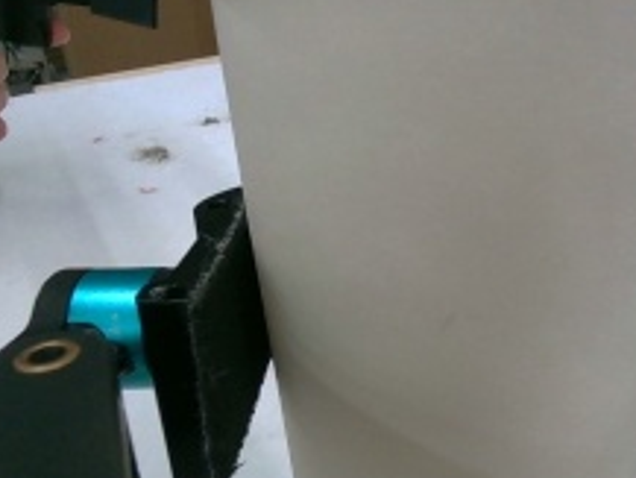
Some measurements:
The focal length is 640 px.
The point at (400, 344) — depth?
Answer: About 7.0 cm
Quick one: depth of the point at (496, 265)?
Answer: About 6.2 cm
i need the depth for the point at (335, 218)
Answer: About 6.6 cm
